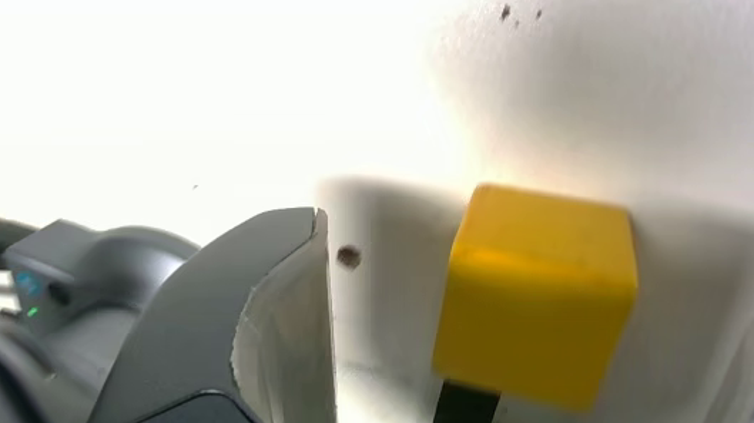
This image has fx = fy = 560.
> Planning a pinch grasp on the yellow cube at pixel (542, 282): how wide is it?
approx. 4.0 cm
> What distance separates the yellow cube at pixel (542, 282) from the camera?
approx. 12.4 cm
